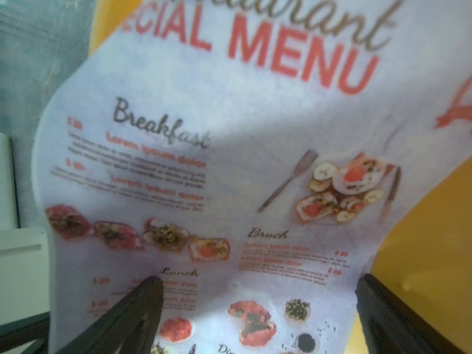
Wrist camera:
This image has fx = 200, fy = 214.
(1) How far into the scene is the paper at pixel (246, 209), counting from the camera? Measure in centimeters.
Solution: In this image, the depth of the paper at pixel (246, 209) is roughly 10.1 centimetres.
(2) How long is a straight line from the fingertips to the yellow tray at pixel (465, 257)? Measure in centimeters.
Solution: Measured from the fingertips, the yellow tray at pixel (465, 257) is 8.4 centimetres away.
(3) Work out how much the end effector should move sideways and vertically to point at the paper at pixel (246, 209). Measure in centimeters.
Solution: The alignment correction needed for the paper at pixel (246, 209) in the gripper's frame is 0.7 centimetres to the left and 2.9 centimetres up.
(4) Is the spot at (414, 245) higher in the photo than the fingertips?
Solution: Yes.
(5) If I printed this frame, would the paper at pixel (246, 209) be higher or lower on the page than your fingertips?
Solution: In the frame, the paper at pixel (246, 209) appears higher than the fingertips.
